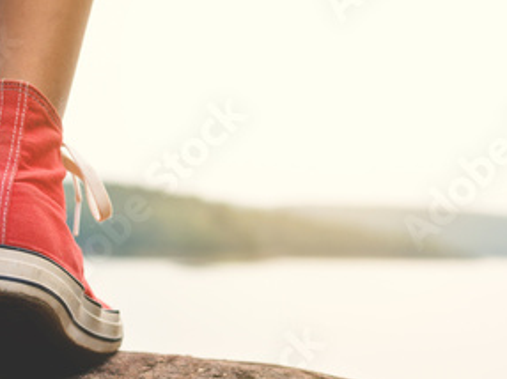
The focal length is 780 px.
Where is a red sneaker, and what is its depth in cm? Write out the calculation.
Location: (23, 238)
Endpoints: (6, 82), (41, 362)
Apparent size = sqrt((41 - 6)**2 + (362 - 82)**2) = 282 px
Physical size ~ 18.1 cm
Depth = focal length * physical size / apparent size = 780 * 18.1 / 282 = 50.1 cm
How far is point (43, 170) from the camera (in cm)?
53.2
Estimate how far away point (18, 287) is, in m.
0.461
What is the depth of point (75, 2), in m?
0.524
